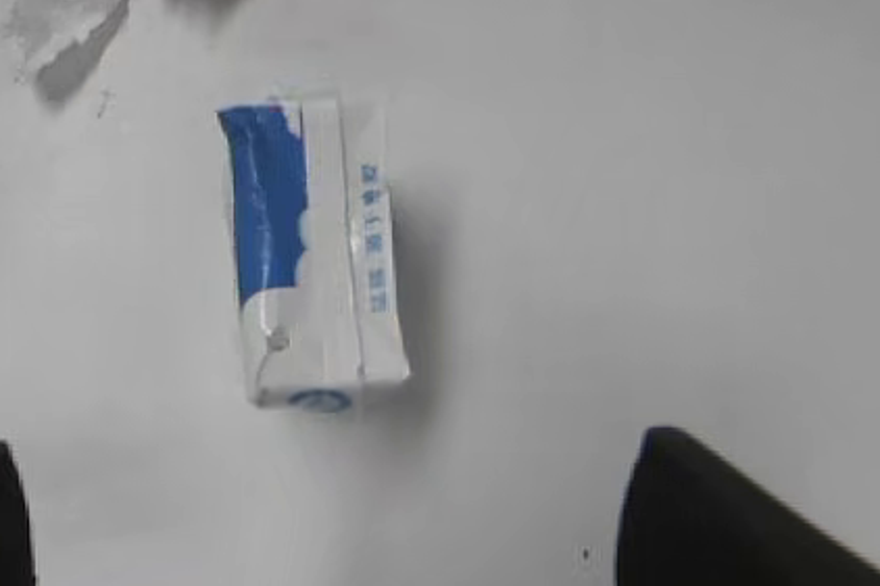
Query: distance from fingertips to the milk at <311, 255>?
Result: 3.9 inches
